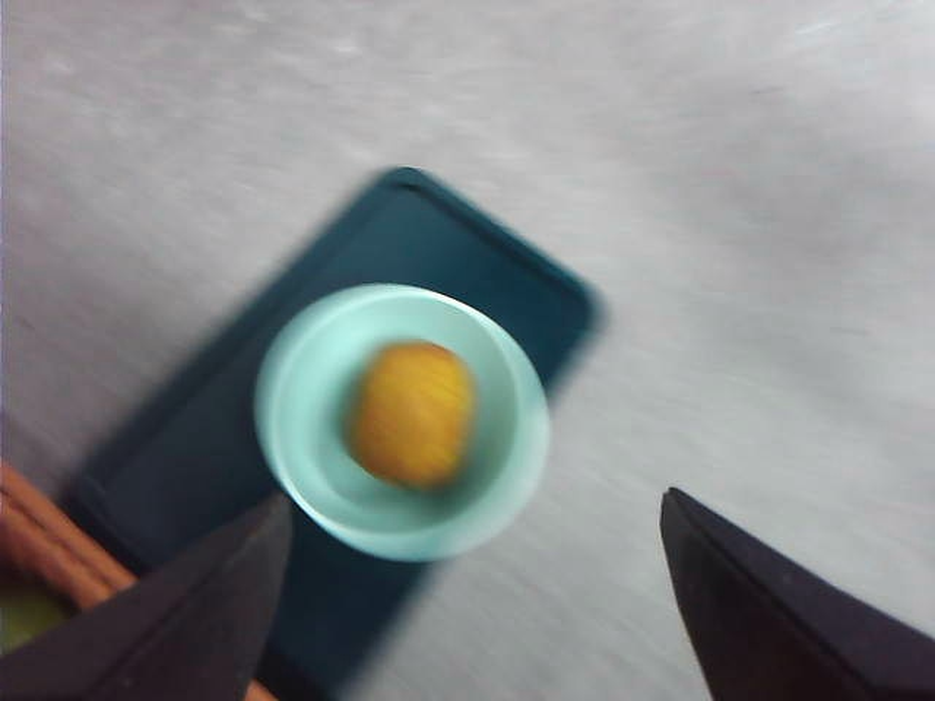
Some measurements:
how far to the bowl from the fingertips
About 20.7 centimeters straight-line.

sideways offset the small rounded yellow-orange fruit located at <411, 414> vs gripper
My estimate is 3.2 centimeters to the left.

